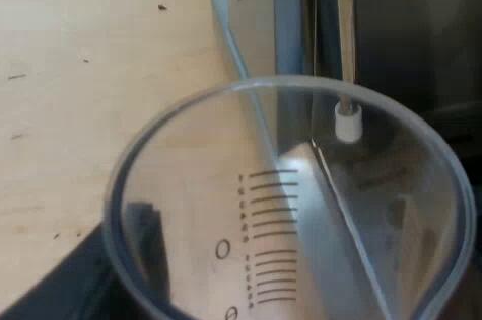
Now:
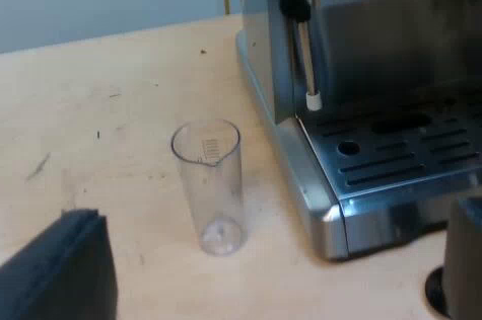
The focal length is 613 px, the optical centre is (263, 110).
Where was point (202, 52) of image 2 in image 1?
[161, 8]
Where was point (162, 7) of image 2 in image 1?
out of view
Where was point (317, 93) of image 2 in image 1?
[356, 112]
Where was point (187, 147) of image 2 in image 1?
hidden
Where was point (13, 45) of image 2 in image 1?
out of view
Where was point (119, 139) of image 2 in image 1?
[14, 156]
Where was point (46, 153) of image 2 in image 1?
out of view
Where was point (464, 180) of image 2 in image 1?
out of view
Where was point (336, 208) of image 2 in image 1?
out of view
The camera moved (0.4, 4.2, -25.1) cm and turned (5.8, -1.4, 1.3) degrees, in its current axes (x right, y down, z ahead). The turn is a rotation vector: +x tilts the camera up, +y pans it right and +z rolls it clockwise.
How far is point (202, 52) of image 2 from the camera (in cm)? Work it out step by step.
Match in image 1: (161, 8)
Lens distortion: small
With the camera's turn undone = (161, 8) rotated by (-5.8, 1.4, -1.3) degrees = (176, 73)
Parallax in x = 176 − 202 = -26 px
Pixels from centre = 176 − 263 = -87 px
Depth = (focal length × move right − pixels from centre × move ahead) ÷ parallax = (613 × 0.4 − (-87) × (-25.1)) ÷ (-26) = (245.2 − 2183.7) ÷ (-26) = -1938.5 ÷ (-26) = 74.6 cm
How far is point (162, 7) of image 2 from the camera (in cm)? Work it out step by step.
Match in image 1: out of view, so can't triangulate
Depth ≈ 123.8 cm
